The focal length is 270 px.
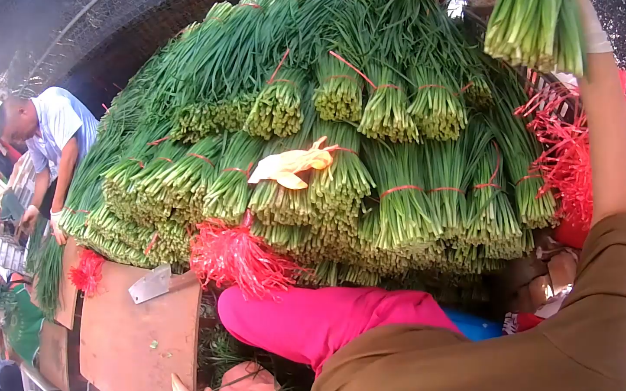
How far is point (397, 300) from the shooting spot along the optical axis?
18.24 inches

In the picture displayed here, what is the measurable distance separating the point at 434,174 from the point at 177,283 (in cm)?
63.4

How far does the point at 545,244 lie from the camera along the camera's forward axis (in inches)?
16.86

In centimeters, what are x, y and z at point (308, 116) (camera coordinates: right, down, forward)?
(-1.2, -17.1, 55.7)

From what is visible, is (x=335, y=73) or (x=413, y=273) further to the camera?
(x=413, y=273)

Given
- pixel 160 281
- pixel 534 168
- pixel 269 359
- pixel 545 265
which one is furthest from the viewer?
pixel 269 359

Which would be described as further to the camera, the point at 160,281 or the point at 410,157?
the point at 160,281

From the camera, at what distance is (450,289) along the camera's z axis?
729 millimetres

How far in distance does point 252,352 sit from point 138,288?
0.416 metres

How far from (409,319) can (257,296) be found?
0.282 meters

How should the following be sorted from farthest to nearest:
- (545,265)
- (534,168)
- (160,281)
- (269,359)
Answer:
(269,359)
(160,281)
(545,265)
(534,168)

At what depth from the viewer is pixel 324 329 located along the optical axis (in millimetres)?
440

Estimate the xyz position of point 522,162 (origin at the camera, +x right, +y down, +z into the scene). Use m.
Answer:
(0.411, -0.070, 0.403)

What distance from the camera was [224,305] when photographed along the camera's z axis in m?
0.489

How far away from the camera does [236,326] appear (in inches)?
18.52

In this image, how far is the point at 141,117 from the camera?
0.766 meters

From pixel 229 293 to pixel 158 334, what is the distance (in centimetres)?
28.6

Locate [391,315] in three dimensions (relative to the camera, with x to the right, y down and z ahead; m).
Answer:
(0.140, 0.218, 0.434)

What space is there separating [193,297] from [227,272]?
17.2 centimetres

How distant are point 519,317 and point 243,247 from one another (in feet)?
2.004

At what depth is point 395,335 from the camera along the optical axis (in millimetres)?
353

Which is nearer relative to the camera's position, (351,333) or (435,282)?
(351,333)

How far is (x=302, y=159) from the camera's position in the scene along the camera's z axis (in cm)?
47.2
